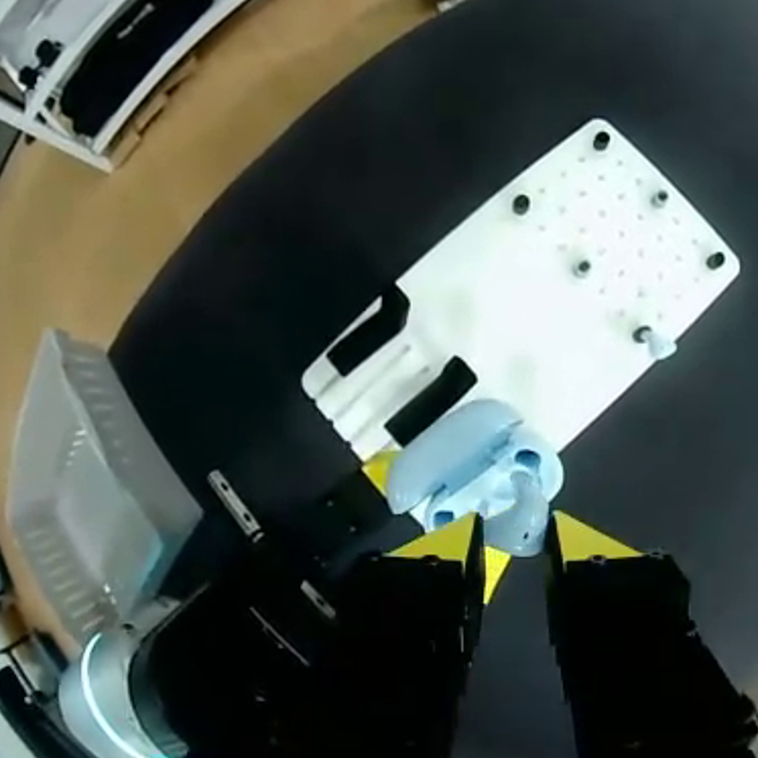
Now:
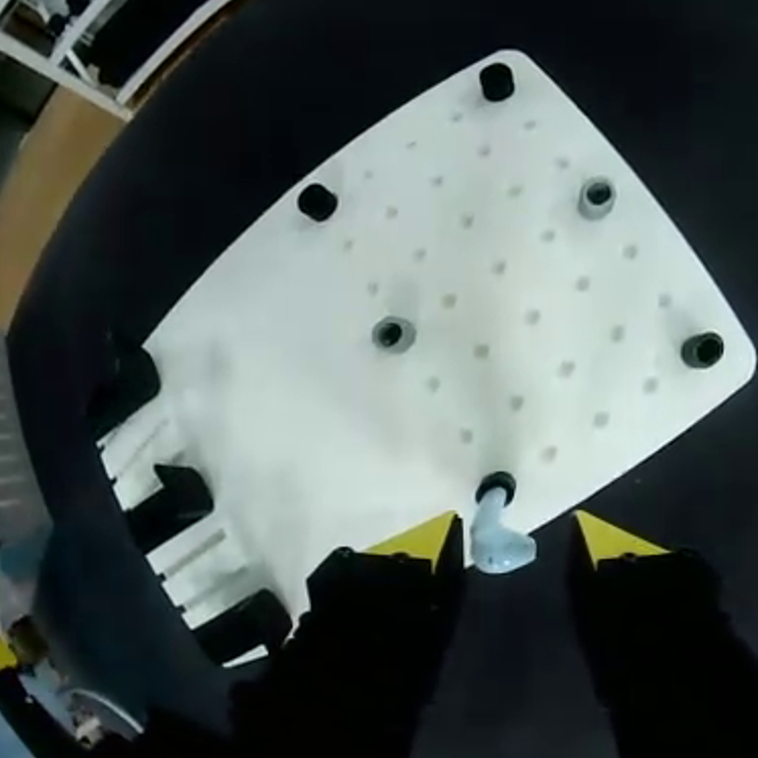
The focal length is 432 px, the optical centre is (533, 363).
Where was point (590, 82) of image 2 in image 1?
[638, 137]
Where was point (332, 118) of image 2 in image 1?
[499, 157]
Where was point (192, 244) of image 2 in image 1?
[406, 234]
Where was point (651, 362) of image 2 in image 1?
[694, 270]
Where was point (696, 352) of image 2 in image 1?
[713, 262]
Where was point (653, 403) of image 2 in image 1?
[699, 288]
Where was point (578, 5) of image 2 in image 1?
[620, 86]
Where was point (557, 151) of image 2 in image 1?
[635, 176]
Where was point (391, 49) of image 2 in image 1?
[521, 114]
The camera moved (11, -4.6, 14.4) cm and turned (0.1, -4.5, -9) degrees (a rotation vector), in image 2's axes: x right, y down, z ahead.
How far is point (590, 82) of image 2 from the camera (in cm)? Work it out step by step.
Match in image 1: (638, 137)
Lens distortion: too large to triangulate
Depth by eye ≈ 14.8 cm
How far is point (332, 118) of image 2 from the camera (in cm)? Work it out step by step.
Match in image 1: (499, 157)
Lens distortion: too large to triangulate
Depth by eye ≈ 15.1 cm
